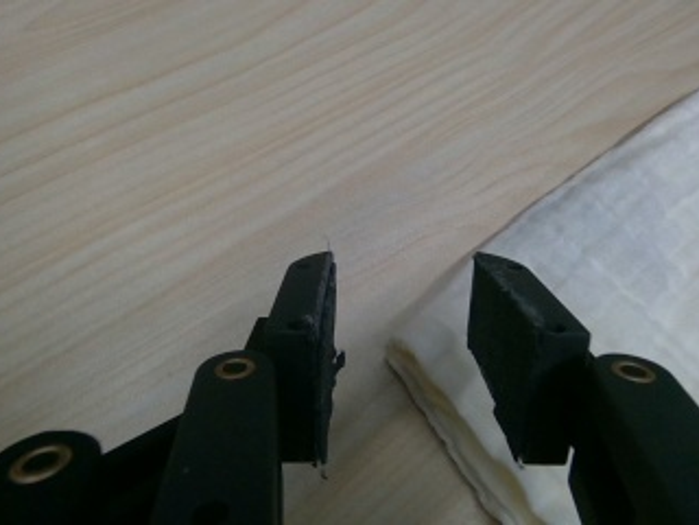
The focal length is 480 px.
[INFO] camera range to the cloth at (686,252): 14.2 centimeters.
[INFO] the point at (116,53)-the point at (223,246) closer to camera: The point at (223,246).
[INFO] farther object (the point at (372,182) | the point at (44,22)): The point at (44,22).
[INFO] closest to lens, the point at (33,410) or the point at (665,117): The point at (33,410).
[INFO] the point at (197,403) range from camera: 6.2 centimeters.
